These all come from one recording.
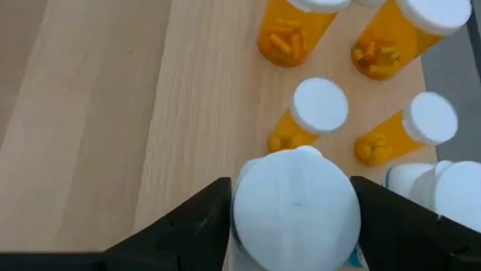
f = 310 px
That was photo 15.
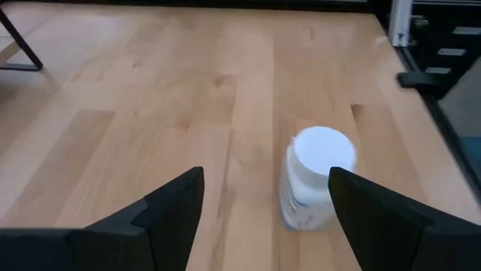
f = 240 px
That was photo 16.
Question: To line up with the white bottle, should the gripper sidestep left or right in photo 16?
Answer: right

